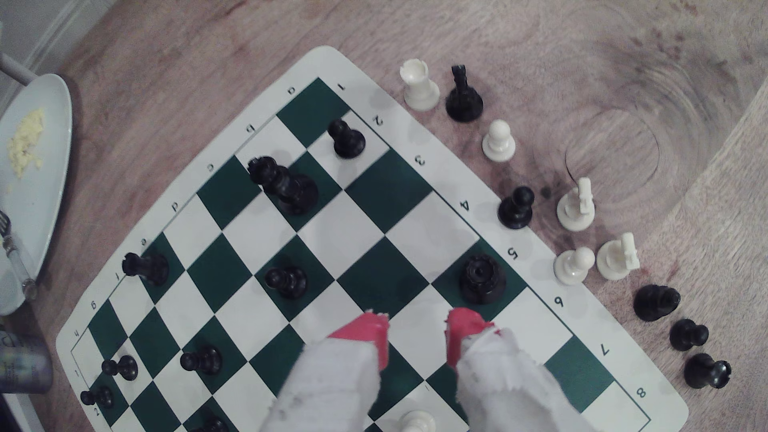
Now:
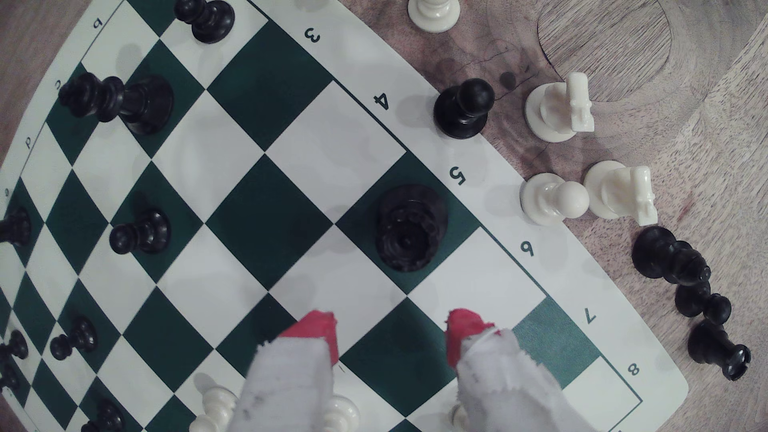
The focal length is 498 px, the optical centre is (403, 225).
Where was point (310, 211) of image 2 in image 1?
[414, 274]
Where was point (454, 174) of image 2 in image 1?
[510, 252]
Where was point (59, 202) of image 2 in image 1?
[205, 255]
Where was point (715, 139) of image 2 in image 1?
[694, 221]
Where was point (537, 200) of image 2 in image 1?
[564, 266]
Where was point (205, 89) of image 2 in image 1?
[343, 189]
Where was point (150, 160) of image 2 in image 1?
[295, 233]
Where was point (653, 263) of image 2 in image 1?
[647, 308]
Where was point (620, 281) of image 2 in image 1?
[626, 325]
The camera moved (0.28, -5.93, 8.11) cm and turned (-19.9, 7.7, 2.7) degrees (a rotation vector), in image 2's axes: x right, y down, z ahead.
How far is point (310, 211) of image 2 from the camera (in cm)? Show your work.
Same point in image 1: (414, 274)
Lens distortion: small
With the camera's turn undone = (414, 274) rotated by (19.9, -7.7, -2.7) degrees = (344, 99)
Parallax in y = 99 - 211 = -112 px
Pixels from centre = 99 - 225 = -126 px
Depth = (focal length * move down - pixels from centre * move ahead) / parallax = (498 * (-5.93) - (-126) * 8.11) / (-112) = (-2953.14 - (-1021.86)) / (-112) = -1931.28 / (-112) = 17.2 cm
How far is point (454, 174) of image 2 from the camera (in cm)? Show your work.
Same point in image 1: (510, 252)
Lens distortion: small
With the camera's turn undone = (510, 252) rotated by (19.9, -7.7, -2.7) degrees = (441, 72)
Parallax in y = 72 - 174 = -102 px
Pixels from centre = 72 - 225 = -153 px
Depth = (focal length * move down - pixels from centre * move ahead) / parallax = (498 * (-5.93) - (-153) * 8.11) / (-102) = (-2953.14 - (-1240.83)) / (-102) = -1712.31 / (-102) = 16.8 cm
